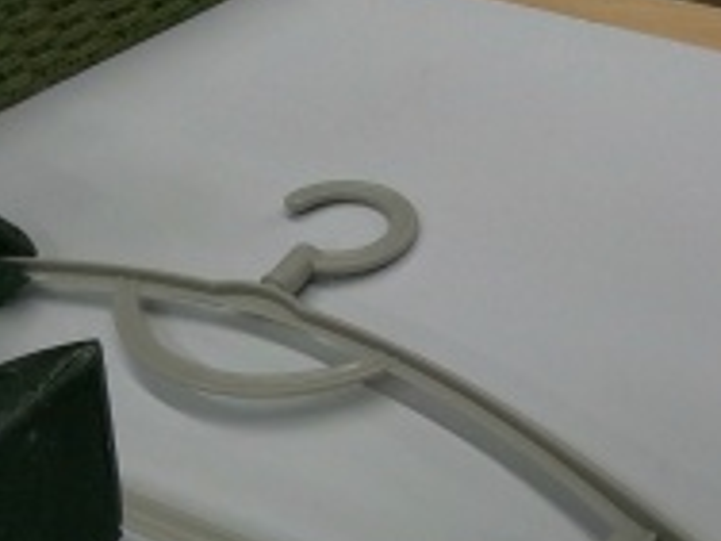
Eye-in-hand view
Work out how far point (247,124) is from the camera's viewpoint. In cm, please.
43 cm.
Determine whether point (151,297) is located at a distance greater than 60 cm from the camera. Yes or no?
No.
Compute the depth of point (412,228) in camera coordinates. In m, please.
0.34 m.
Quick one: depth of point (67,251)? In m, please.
0.37 m.
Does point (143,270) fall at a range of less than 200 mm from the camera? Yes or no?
No.
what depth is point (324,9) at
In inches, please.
21 in.
